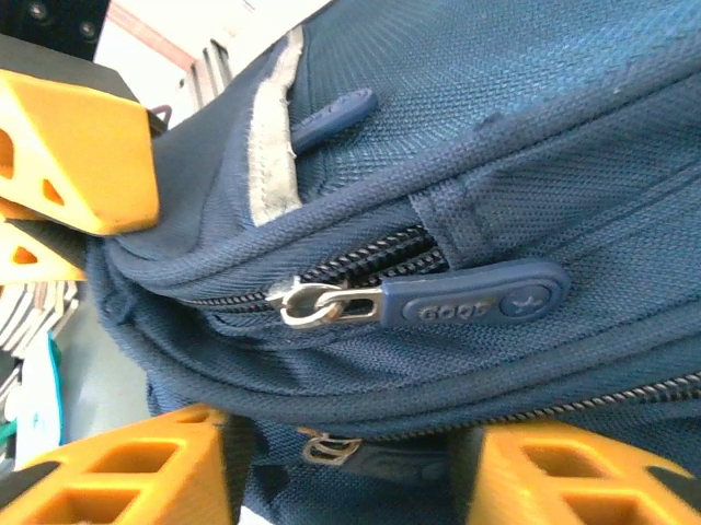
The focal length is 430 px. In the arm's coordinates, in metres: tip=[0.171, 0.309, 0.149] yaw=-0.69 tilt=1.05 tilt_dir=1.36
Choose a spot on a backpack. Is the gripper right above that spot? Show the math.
Backpack: at (468, 251)
Spot straight below the gripper: (356, 423)
Gap right in the image ≈ 0.039 m
Gap up in the image ≈ 0.023 m
Image right, in the arm's axes = (cos(yaw), sin(yaw)) = (cos(-0.69), sin(-0.69)) = (0.771, -0.637)
Image up, in the arm's axes = (-sin(yaw), cos(yaw)) = (0.637, 0.771)
Move = gap right * image right + gap up * image up = 0.039 * (0.771, -0.637) + 0.023 * (0.637, 0.771) = (0.045, -0.007) m
Target = tip + move = (0.171, 0.309) + (0.045, -0.007) = (0.216, 0.302) m
Distance to move = sqrt(0.045^2 + (-0.007)^2) = 0.046 m
Lined up (within 0.02 m)? 0.046 >= 0.02, so no
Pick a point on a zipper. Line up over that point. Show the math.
Zipper: at (680, 388)
Spot straight below the gripper: (356, 423)
Gap right in the image ≈ 0.059 m
Gap up in the image ≈ 0.004 m
Image right, in the arm's axes = (cos(yaw), sin(yaw)) = (cos(-0.69), sin(-0.69)) = (0.771, -0.637)
Image up, in the arm's axes = (-sin(yaw), cos(yaw)) = (0.637, 0.771)
Move = gap right * image right + gap up * image up = 0.059 * (0.771, -0.637) + 0.004 * (0.637, 0.771) = (0.048, -0.034) m
Target = tip + move = (0.171, 0.309) + (0.048, -0.034) = (0.219, 0.275) m
Distance to move = sqrt(0.048^2 + (-0.034)^2) = 0.059 m
Already lined up (within 0.02 m)? 0.059 >= 0.02, so no
